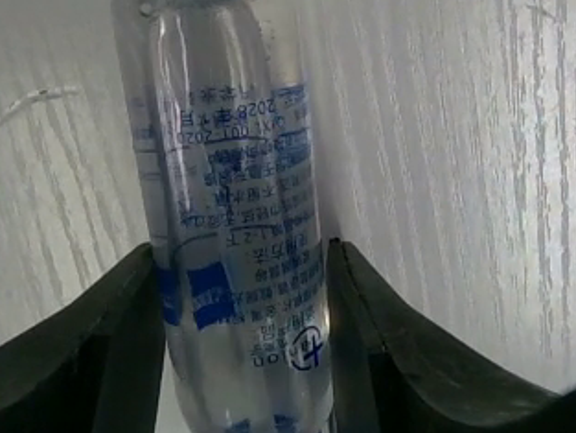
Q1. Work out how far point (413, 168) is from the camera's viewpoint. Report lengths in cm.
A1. 14.5 centimeters

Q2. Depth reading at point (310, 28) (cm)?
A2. 13.6 centimeters

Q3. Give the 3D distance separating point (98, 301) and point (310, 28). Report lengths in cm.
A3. 6.4 centimeters

